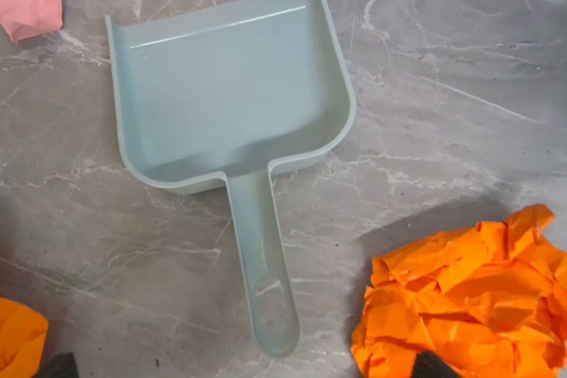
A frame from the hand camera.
### The orange scrap at (480, 296) is fixed in place; which horizontal direction should the pale grey-blue plastic dustpan at (231, 82) be shifted to reach it?
Right

### The orange scrap at (480, 296) is the goal: which vertical direction on screen gets the pale grey-blue plastic dustpan at (231, 82) there?
Down

